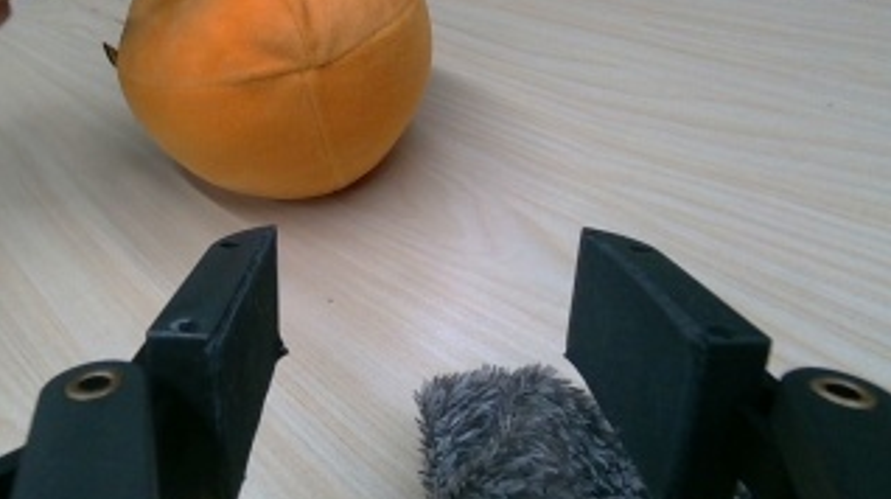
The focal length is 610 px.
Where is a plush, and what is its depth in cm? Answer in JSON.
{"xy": [273, 54], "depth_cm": 20.0}
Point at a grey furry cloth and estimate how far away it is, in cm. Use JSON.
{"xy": [533, 486], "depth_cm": 11.9}
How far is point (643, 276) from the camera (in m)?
0.081
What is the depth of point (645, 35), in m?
0.324
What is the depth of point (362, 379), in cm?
19.5
